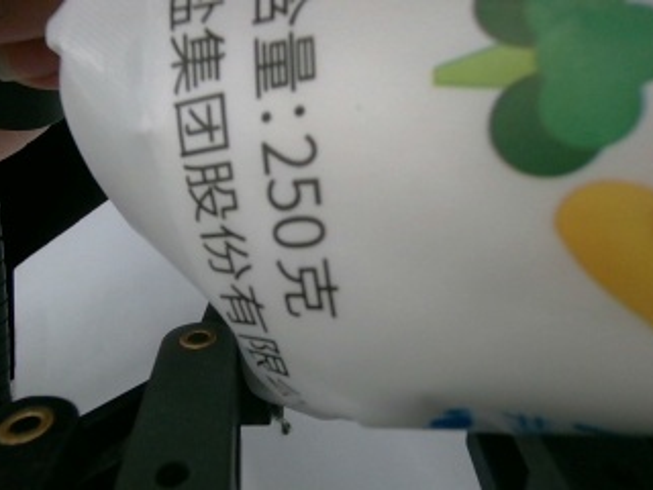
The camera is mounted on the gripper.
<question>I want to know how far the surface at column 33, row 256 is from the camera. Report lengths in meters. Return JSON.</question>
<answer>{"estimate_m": 0.358}</answer>
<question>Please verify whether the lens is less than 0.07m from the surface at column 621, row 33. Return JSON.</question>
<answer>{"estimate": true}</answer>
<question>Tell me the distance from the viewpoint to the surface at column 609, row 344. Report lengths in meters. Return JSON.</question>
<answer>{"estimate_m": 0.047}</answer>
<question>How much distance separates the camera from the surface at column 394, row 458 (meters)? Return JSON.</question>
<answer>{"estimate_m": 0.151}</answer>
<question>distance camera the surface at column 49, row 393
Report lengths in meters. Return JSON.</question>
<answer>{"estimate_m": 0.239}</answer>
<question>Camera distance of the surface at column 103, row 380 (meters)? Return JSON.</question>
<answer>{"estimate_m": 0.228}</answer>
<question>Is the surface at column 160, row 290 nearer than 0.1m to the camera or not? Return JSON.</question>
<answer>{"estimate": false}</answer>
